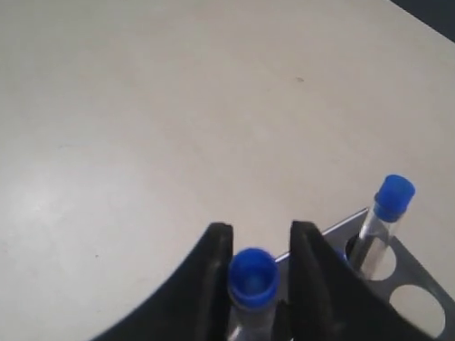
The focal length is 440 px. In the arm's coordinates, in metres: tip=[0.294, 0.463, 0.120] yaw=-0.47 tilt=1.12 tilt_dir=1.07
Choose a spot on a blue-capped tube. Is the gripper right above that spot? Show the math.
Blue-capped tube: at (393, 198)
Going straight down, the gripper lands at: (249, 328)
Offset right in the picture: about 0.051 m
Offset up in the picture: about 0.037 m
Picture right, in the arm's axes = (cos(yaw), sin(yaw)) = (cos(-0.47), sin(-0.47)) = (0.892, -0.453)
Picture up, in the arm's axes = (-sin(yaw), cos(yaw)) = (0.453, 0.892)
Move = offset right * picture right + offset up * picture up = 0.051 * (0.892, -0.453) + 0.037 * (0.453, 0.892) = (0.062, 0.010) m
Goal = tip + move = (0.294, 0.463) + (0.062, 0.010) = (0.356, 0.473) m
Length of the move = sqrt(0.062^2 + 0.010^2) = 0.063 m
Lined up (within 0.02 m)? 0.063 >= 0.02, so no
